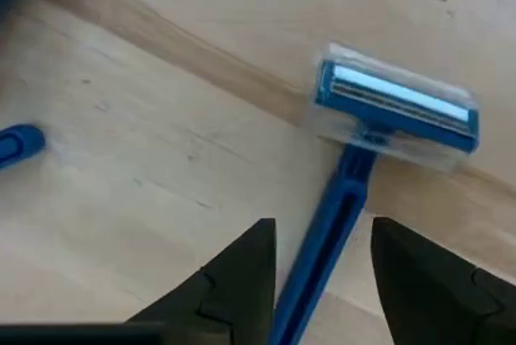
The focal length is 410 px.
[request] Fingertips: closer than 2.2 cm to the blue razor at pixel 397,106?
[reply] No
